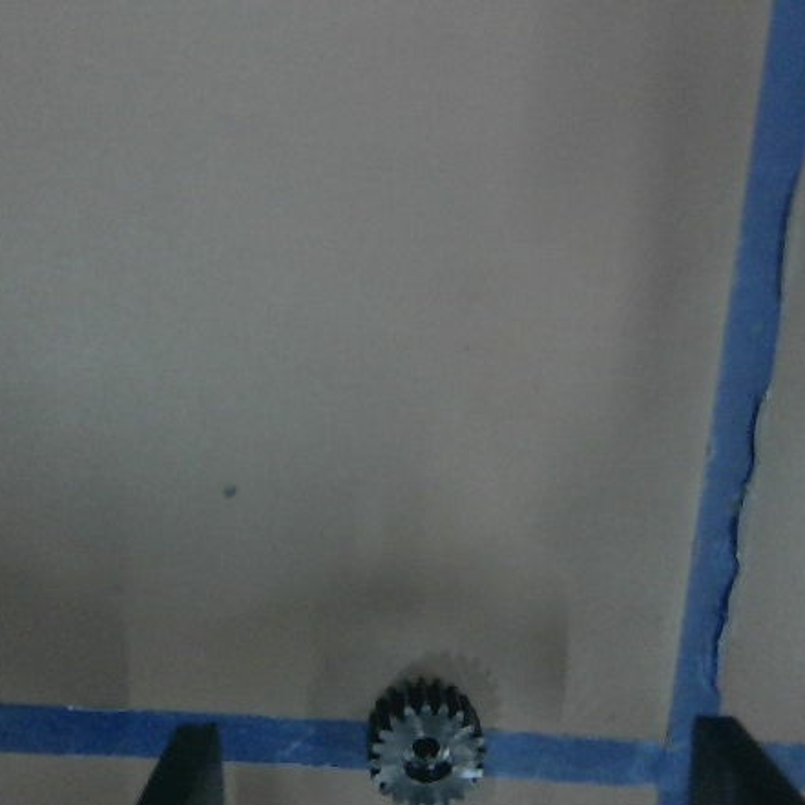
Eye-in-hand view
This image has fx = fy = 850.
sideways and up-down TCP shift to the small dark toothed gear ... Left 0.4 cm, down 0.2 cm
